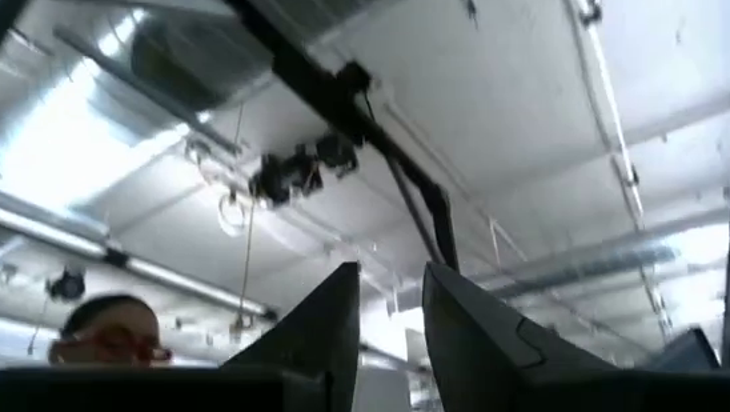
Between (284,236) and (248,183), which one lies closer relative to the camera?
(248,183)

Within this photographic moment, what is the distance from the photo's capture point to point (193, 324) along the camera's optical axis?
2930 mm

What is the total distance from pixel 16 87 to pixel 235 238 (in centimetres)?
123.9

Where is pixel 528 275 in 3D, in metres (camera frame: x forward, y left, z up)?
(2.919, -1.084, -0.463)

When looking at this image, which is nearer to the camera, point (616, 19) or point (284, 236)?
point (616, 19)

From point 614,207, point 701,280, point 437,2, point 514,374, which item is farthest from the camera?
point 701,280

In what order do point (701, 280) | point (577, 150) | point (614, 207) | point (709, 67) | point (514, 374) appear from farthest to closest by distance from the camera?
point (701, 280), point (614, 207), point (577, 150), point (709, 67), point (514, 374)

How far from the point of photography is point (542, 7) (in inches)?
60.46

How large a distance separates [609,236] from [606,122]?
97.1 centimetres

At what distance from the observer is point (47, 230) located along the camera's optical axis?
6.648 ft

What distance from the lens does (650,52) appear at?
1.662 m

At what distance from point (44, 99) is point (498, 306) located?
2.125 metres

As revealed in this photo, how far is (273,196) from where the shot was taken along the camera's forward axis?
2279 millimetres

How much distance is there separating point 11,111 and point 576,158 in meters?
2.519

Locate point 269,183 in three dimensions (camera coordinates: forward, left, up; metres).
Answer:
(2.225, 0.493, 0.116)

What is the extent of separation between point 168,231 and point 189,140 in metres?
0.705

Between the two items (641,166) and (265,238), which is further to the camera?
(265,238)

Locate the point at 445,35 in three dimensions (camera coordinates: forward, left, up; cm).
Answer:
(162.5, -29.8, 63.5)

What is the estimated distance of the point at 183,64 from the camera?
165.8 centimetres

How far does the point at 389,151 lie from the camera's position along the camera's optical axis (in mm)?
948

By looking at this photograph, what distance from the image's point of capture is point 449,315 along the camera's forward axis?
0.085 metres

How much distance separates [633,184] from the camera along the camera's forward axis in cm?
226.3

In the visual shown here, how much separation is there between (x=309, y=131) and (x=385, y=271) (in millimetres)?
1244
